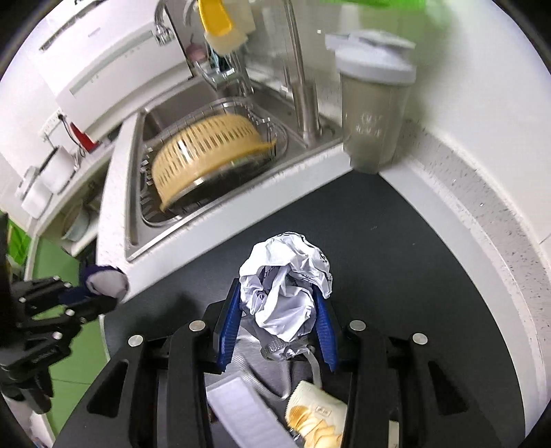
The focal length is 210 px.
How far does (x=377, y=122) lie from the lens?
184mm

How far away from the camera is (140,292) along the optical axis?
23.4 centimetres

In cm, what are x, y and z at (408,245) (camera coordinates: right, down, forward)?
(14.4, 1.3, 20.1)

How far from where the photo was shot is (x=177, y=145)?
236 mm

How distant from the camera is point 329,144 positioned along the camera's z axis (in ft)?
0.96

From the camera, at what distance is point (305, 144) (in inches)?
12.13

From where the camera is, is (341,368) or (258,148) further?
(258,148)

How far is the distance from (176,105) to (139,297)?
79.4 centimetres

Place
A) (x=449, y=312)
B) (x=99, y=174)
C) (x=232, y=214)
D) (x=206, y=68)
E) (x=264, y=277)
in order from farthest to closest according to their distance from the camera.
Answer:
(x=99, y=174) → (x=206, y=68) → (x=232, y=214) → (x=449, y=312) → (x=264, y=277)

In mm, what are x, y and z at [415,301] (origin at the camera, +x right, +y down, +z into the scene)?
(139, 67, 172)

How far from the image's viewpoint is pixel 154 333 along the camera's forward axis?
203 millimetres

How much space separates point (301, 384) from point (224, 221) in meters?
0.20

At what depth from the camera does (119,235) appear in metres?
0.30

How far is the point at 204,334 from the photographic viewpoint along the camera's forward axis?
2.86 inches

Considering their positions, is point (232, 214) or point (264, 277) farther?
point (232, 214)

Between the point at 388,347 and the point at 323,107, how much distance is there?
0.42 m

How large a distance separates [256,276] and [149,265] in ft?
0.77

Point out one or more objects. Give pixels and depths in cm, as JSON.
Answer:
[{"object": "crumpled white paper ball", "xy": [286, 286], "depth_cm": 8.6}]
